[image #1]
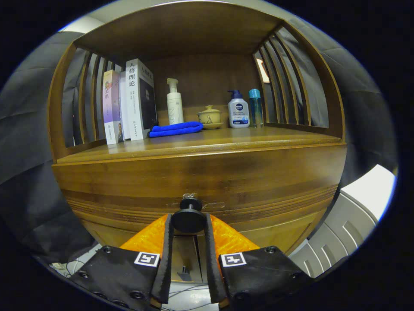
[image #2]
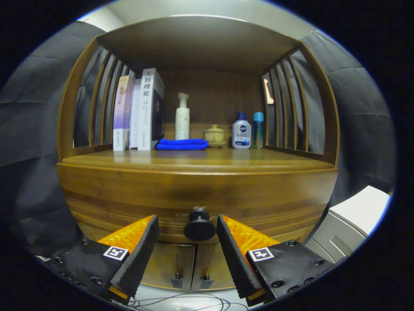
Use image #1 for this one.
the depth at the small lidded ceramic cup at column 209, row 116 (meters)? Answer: 0.390 m
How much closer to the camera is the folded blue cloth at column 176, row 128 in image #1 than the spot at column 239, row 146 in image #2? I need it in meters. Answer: 0.109 m
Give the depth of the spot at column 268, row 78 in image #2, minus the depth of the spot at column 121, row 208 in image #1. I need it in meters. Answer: 0.285 m
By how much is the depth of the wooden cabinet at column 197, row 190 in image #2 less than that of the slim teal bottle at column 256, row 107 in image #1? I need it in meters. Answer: 0.232 m
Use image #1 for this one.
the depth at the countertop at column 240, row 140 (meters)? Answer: 0.172 m
